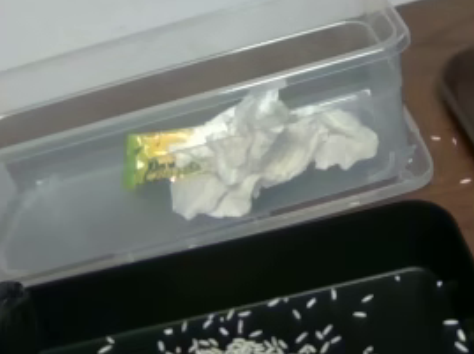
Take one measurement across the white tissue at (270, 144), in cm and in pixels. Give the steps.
Actual size ≈ 12.1 cm
Edge pixels: (172, 188), (344, 111)
Apparent size = sqrt((344 - 172)^2 + (188 - 111)^2) = 188 px
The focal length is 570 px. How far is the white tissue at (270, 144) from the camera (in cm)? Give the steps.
Distance from the camera = focal length * actual size / apparent size = 570 * 12.1 / 188 = 36.7 cm
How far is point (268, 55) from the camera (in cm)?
45.1
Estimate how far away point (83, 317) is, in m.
0.314
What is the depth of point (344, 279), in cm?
31.2
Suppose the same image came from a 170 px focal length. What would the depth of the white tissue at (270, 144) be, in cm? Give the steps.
Distance from the camera = focal length * actual size / apparent size = 170 * 12.1 / 188 = 10.9 cm
